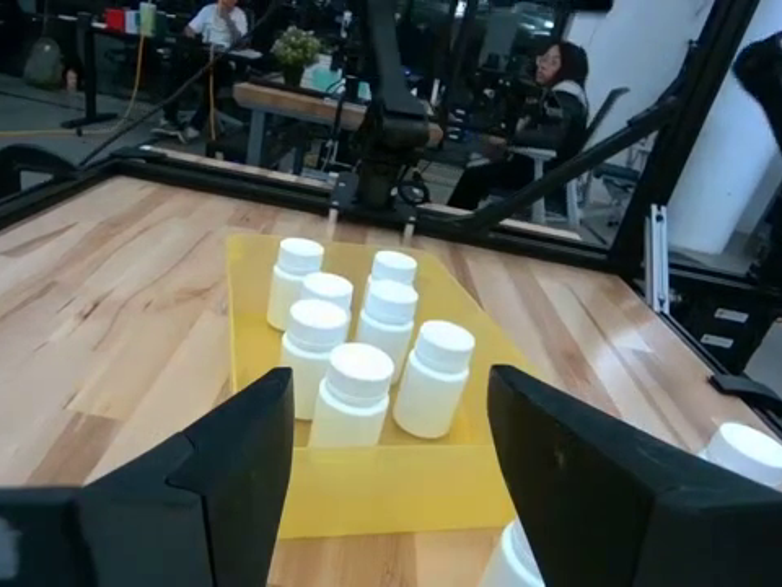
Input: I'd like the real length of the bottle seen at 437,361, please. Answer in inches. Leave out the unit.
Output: 3.0
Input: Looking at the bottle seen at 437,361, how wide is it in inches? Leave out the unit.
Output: 1.5
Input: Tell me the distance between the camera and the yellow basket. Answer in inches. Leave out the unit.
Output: 10.1
